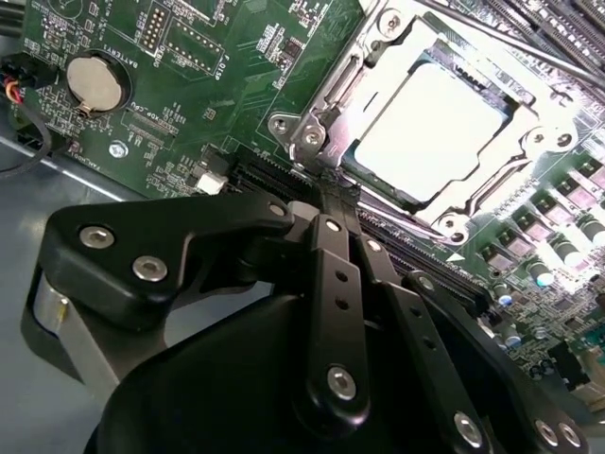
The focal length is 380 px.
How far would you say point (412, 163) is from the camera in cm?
14.4

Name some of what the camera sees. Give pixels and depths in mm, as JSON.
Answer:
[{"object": "cpu cover", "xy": [326, 94], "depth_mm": 134}, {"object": "coin battery", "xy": [94, 79], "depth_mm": 136}]

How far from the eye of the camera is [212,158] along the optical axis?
0.138 meters

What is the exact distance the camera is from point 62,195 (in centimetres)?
15.3

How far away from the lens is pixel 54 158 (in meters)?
0.156

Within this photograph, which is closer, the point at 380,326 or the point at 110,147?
the point at 380,326

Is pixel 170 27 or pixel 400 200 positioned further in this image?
pixel 400 200

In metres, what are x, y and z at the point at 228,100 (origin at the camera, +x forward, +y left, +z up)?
(0.143, 0.028, 0.047)

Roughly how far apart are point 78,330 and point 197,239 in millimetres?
30

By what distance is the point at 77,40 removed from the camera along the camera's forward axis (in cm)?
13.4

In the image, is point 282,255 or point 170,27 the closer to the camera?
point 282,255

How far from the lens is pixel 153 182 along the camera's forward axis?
165mm

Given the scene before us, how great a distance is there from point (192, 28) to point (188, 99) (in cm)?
2.5

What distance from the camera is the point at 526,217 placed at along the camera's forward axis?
16.1 cm

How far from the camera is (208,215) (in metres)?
0.096

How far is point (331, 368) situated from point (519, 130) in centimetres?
11.8

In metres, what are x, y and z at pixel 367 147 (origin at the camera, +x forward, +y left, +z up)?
(0.141, -0.025, 0.029)

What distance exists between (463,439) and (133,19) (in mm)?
153
